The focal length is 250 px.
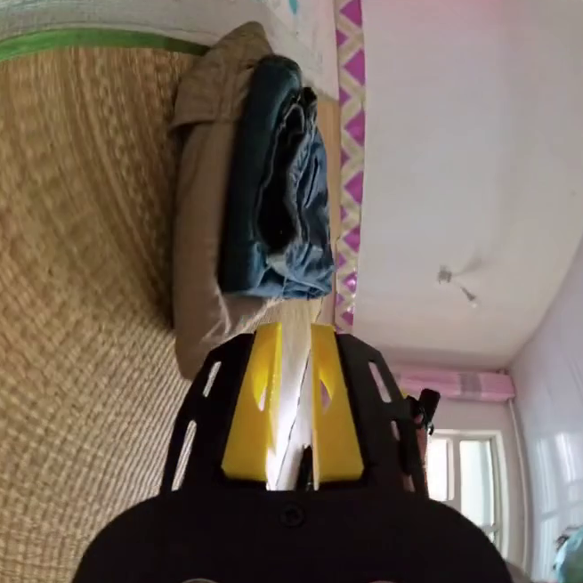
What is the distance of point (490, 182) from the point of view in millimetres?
1344

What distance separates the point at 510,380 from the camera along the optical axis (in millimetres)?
2162

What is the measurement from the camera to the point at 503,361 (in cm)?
233.1

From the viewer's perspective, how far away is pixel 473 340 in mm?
2279

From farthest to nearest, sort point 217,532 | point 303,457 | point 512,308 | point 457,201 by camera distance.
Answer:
point 512,308, point 457,201, point 303,457, point 217,532

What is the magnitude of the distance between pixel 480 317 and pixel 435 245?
1.00 m

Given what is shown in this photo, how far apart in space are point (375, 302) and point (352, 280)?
0.33 m

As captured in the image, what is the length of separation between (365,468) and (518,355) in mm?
3465

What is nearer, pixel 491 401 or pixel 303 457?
pixel 303 457

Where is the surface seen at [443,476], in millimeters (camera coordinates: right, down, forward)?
(1680, 1973, 1939)

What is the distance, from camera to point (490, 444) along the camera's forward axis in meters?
2.01

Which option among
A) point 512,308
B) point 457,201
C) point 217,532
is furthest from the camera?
point 512,308

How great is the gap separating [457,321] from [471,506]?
2083 mm

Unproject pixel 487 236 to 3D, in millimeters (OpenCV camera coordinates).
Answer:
(1519, -478, 1594)

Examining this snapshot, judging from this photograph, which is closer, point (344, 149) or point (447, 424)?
point (344, 149)

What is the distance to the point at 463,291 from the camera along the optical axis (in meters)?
1.95

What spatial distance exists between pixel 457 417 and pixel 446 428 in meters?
0.20

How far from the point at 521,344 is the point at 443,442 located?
4.868 ft

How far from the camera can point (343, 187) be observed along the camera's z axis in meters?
1.73

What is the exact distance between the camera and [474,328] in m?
2.18

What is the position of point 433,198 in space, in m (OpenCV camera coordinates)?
(1.002, -0.695, 1.581)

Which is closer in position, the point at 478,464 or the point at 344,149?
the point at 344,149

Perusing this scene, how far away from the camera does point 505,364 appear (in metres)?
2.35
